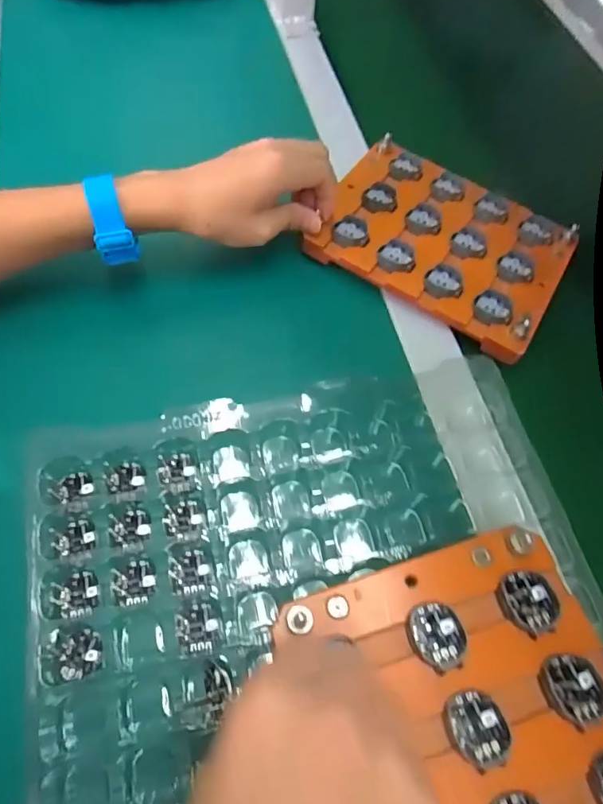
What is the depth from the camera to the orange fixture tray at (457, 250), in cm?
39.5
